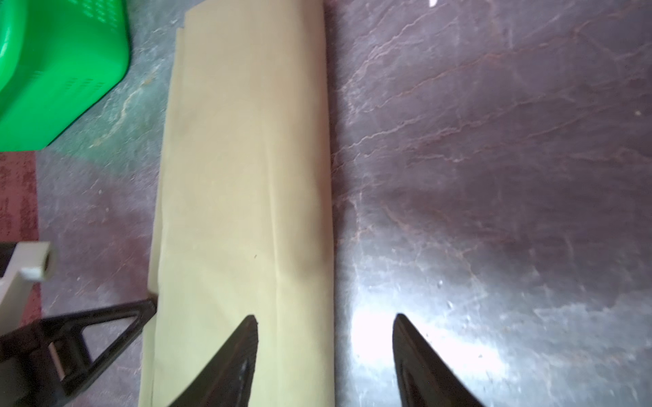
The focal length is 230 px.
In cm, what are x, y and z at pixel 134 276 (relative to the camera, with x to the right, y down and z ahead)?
(-23.3, 9.2, 28.5)

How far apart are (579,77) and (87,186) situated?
20.40 inches

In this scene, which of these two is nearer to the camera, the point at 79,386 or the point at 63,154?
the point at 79,386

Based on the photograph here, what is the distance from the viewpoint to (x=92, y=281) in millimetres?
333

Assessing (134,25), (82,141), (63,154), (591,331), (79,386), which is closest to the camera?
(591,331)

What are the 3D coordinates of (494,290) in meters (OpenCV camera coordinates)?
(0.096, 0.049, 0.128)

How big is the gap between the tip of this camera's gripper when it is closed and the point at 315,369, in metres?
0.081

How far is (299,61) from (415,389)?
0.546ft

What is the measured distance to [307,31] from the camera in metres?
0.153

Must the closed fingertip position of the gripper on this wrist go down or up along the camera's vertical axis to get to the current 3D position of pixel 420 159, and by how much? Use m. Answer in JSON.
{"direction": "up", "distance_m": 0.073}

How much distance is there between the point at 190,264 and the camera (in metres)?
0.199

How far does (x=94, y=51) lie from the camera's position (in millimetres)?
245

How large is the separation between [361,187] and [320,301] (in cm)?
7.7

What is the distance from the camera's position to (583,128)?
0.365 ft

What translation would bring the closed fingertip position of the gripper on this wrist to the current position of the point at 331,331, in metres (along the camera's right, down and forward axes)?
(0.007, 0.036, 0.064)

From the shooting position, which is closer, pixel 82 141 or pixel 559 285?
pixel 559 285

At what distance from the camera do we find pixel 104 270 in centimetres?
31.8

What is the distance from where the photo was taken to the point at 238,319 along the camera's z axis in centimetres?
17.9

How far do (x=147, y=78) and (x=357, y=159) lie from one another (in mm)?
269

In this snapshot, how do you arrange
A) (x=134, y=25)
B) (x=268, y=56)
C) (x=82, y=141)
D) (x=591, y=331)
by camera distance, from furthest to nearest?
(x=82, y=141) > (x=134, y=25) > (x=268, y=56) > (x=591, y=331)

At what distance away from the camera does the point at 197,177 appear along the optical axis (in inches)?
7.62

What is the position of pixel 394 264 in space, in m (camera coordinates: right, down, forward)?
(0.047, 0.041, 0.150)

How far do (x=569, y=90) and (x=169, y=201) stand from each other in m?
0.289

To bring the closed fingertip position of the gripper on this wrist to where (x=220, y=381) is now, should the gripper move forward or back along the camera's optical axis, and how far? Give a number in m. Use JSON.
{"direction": "back", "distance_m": 0.028}

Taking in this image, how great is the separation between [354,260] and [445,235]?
0.198ft

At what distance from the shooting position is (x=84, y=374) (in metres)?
0.189
